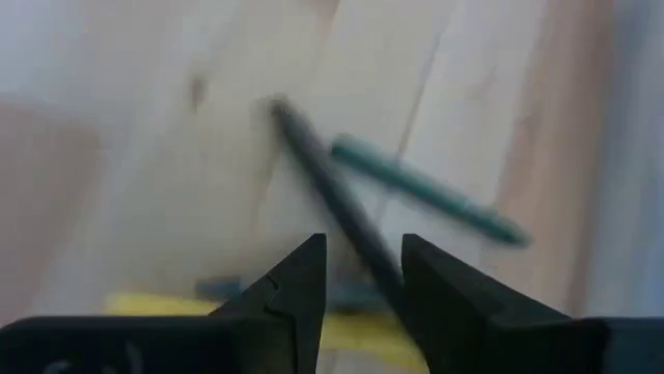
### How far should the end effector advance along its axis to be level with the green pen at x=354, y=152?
1.2 inches.

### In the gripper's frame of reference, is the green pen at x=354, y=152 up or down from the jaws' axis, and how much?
Up 0.9 inches.

